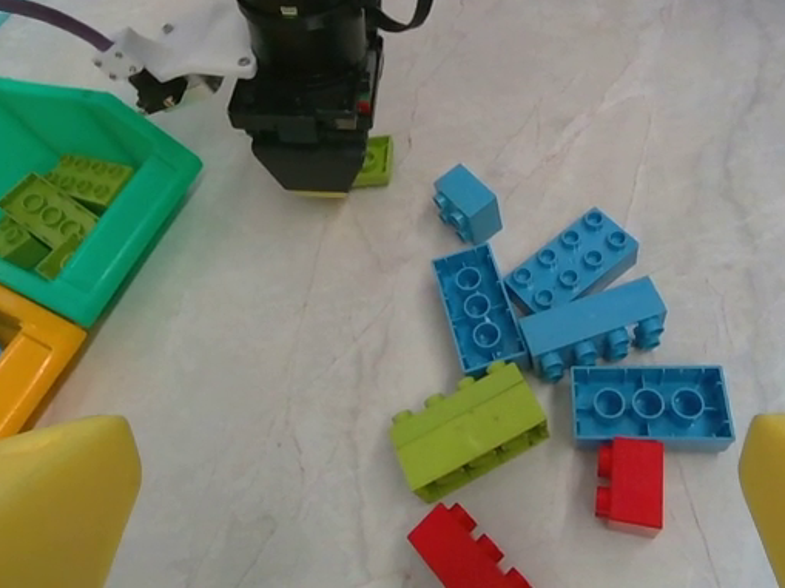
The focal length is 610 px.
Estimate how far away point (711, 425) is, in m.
0.25
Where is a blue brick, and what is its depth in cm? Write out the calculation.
Position in the image: (677, 406)
Edge pixels: (574, 408), (728, 408)
Size in pixels = 728 - 574 = 154 px
Physical size ~ 6.3 cm
Distance = focal length * physical size / size in pixels = 610 * 6.3 / 154 = 25.0 cm
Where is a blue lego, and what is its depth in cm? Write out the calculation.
Position in the image: (481, 317)
Edge pixels: (451, 322), (511, 304)
Size in pixels = sqrt((511 - 451)**2 + (322 - 304)**2) = 63 px
Physical size ~ 3.2 cm
Distance = focal length * physical size / size in pixels = 610 * 3.2 / 63 = 31.0 cm
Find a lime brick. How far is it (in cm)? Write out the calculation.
Position in the image: (468, 432)
Edge pixels: (402, 465), (532, 395)
Size in pixels = sqrt((532 - 402)**2 + (465 - 395)**2) = 148 px
Physical size ~ 6.2 cm
Distance = focal length * physical size / size in pixels = 610 * 6.2 / 148 = 25.6 cm
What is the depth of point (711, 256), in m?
0.31
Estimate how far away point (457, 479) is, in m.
0.27
